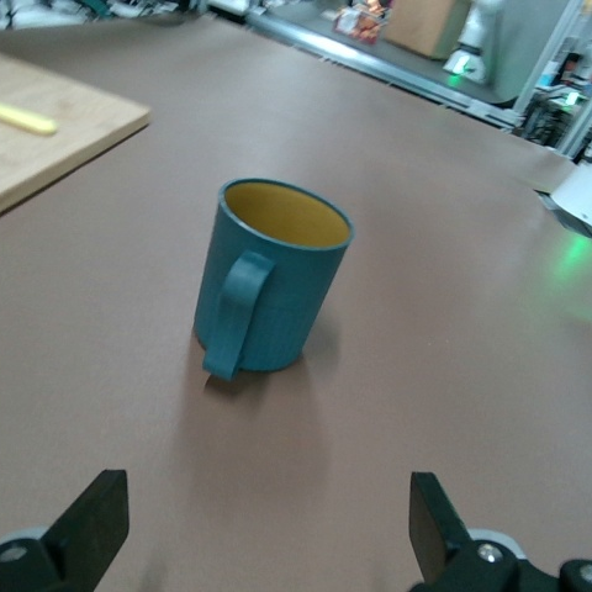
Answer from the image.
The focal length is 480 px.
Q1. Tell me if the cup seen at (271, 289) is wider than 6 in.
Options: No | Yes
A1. No

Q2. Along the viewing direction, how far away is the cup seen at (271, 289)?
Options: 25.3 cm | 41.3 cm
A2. 25.3 cm

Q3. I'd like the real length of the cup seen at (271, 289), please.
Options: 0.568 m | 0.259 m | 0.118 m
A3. 0.118 m

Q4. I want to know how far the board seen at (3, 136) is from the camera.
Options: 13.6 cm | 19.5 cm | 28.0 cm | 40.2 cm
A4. 40.2 cm

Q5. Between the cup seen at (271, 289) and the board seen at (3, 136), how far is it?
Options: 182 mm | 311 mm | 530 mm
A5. 311 mm

